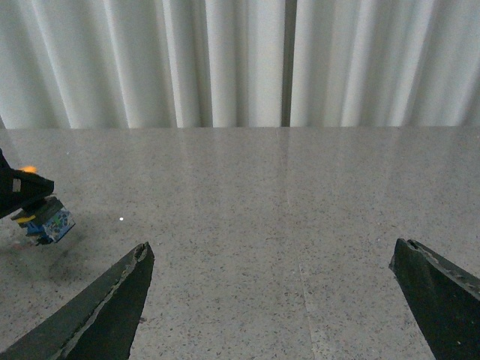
- Tell me whether the jaws would still fall short of the held yellow button at x=46, y=222 once pushed 7 cm along their axis. Answer yes or no.
- Yes.
- side-to-side offset of the held yellow button at x=46, y=222 from fingertips
- Left 21 cm.
